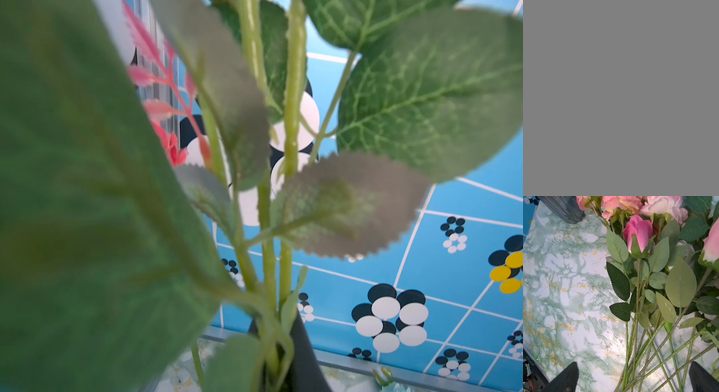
Is the black box seen at [530, 363] within a radius of 77 cm around the gripper fingertips? (Y/N) -> Y.
